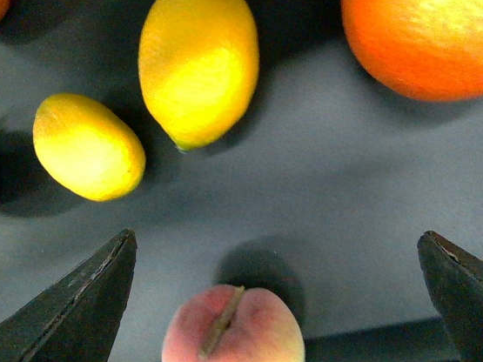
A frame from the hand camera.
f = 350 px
For the yellow mango at (198,57) to reach the location of the pink-yellow peach at (233,331), what distances along the camera's left/right, up/down and forward/back are needed?
a: right 16mm; down 138mm; forward 18mm b: right 16mm; up 138mm; forward 18mm
Answer:
a
If the small yellow egg-shaped fruit at (88,147) were slid to the pink-yellow peach, which way would it move in the image, down or up?
a: up b: down
Answer:
b
In the photo, does the small yellow egg-shaped fruit at (88,147) sit to the right or to the left of the fingertips?
a: left b: right
Answer:
a
